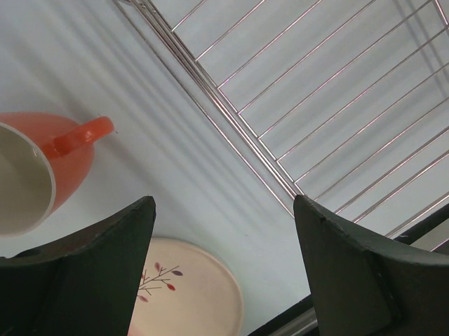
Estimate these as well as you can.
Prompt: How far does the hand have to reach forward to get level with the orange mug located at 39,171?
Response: 7.9cm

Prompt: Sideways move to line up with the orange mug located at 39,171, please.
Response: 18.0cm left

